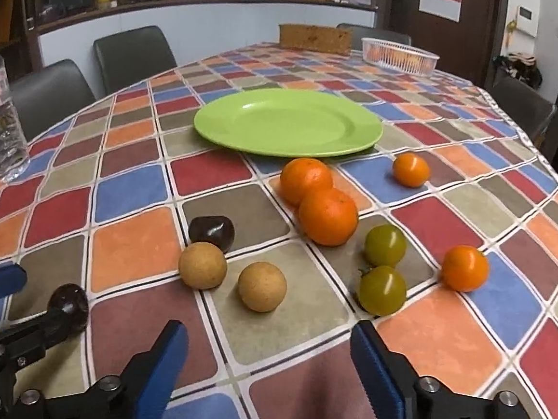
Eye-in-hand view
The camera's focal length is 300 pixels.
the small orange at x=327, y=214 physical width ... 1.5 inches
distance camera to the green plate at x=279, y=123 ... 13.4 inches
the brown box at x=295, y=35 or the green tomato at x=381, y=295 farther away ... the brown box
